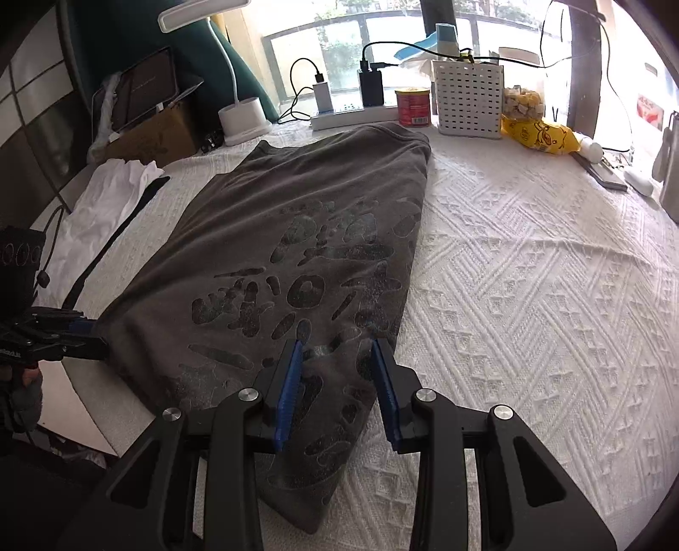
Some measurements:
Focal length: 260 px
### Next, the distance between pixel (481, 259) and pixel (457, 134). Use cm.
It's about 25.2 cm.

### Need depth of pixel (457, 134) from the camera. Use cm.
The camera is 31.0 cm from pixel (457, 134).

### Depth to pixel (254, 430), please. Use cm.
About 6.5 cm from the camera.

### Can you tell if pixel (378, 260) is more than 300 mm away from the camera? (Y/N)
N.

